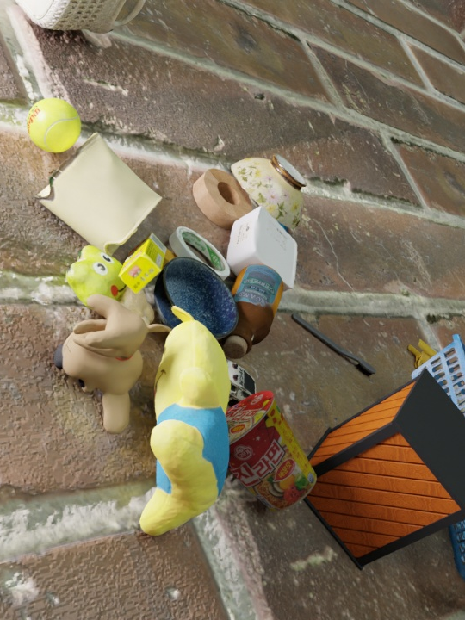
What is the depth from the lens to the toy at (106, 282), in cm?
90.1
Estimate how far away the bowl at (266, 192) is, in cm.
125.4
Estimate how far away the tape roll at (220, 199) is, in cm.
118.6
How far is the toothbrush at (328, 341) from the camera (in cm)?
119.3
